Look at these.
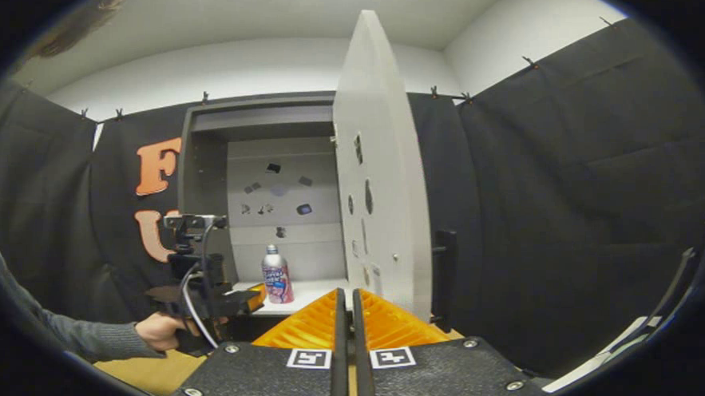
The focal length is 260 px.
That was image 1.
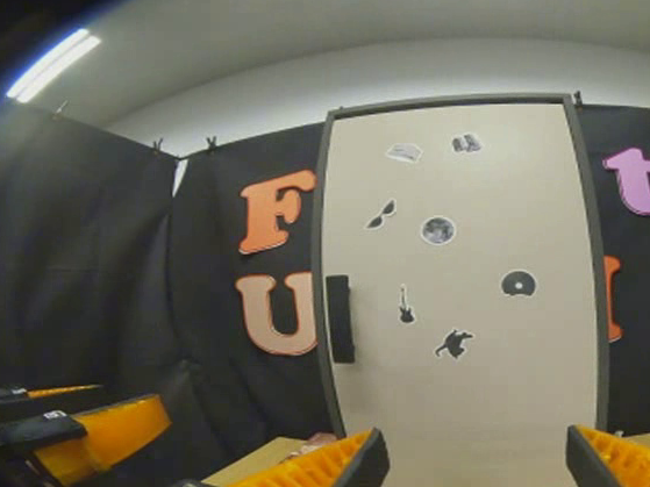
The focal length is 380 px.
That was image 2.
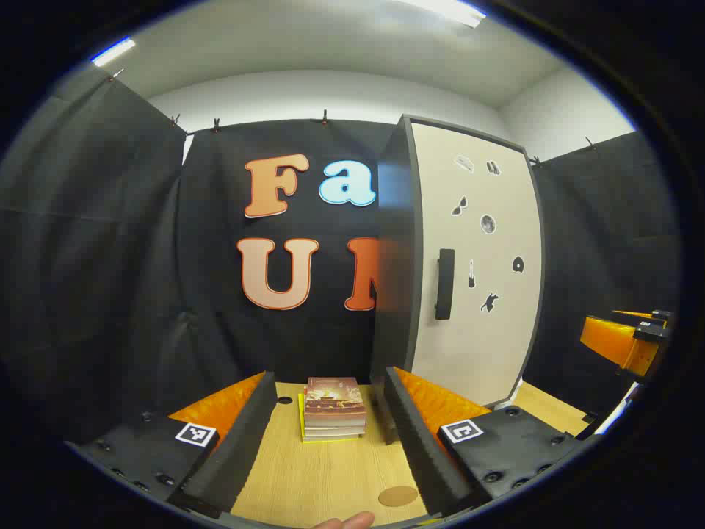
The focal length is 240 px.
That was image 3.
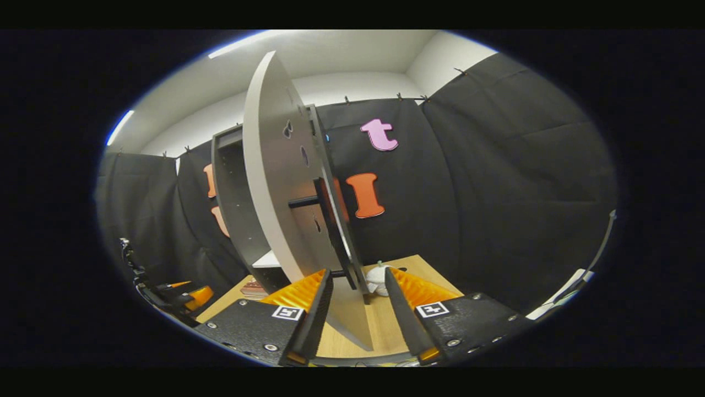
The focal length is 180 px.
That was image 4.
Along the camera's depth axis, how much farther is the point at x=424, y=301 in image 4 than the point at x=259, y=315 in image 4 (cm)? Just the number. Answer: 2.1
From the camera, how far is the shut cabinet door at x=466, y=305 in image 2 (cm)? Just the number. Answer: 38.3
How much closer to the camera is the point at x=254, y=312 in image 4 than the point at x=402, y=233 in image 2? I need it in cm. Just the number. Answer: 36.7
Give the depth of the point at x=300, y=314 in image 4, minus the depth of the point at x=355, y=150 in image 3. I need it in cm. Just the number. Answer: -89.4
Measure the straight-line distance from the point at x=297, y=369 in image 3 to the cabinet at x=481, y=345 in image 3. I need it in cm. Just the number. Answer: 75.1
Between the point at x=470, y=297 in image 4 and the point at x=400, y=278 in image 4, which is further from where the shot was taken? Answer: point at x=400, y=278 in image 4
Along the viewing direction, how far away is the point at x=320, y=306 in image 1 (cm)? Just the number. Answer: 11.9
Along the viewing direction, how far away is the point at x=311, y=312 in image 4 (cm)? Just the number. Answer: 7.6
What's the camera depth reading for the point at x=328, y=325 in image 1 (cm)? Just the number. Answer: 10.1
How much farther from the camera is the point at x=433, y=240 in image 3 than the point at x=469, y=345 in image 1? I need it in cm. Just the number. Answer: 35.2
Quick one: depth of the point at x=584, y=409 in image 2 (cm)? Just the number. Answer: 29.6
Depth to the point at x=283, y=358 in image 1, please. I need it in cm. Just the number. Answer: 6.7
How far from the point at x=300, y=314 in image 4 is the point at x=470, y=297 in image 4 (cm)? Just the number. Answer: 8.9
